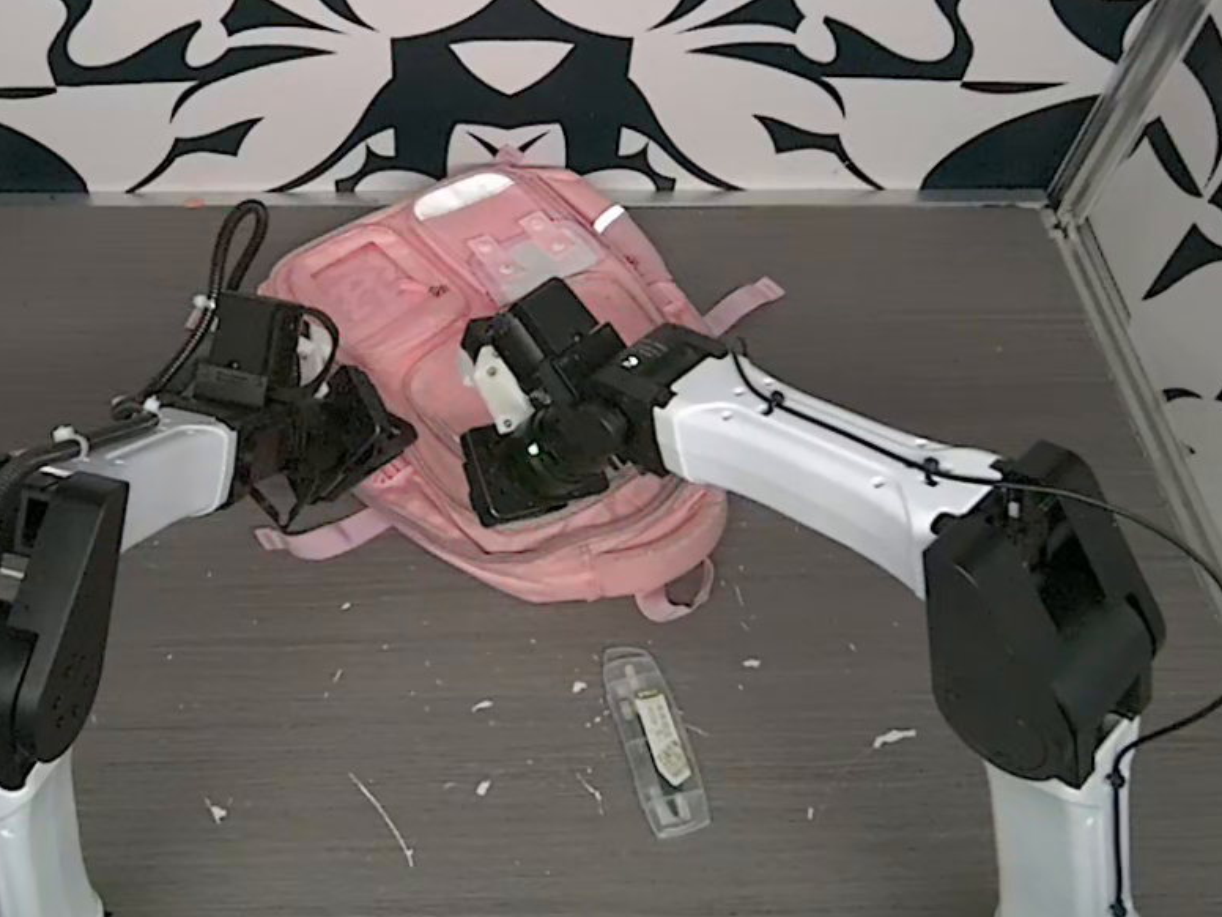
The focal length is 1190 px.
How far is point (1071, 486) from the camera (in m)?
0.535
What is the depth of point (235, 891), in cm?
83.0
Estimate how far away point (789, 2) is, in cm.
111.8
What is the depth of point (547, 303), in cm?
75.0
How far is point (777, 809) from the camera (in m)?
0.857
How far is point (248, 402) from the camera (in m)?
0.807
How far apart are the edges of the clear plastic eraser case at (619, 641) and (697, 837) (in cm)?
14.6
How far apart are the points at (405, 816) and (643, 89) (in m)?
0.720
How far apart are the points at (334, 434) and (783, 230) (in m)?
0.597
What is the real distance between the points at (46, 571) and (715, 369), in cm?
36.5
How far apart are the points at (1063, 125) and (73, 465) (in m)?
1.077
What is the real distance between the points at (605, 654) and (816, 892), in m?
0.215
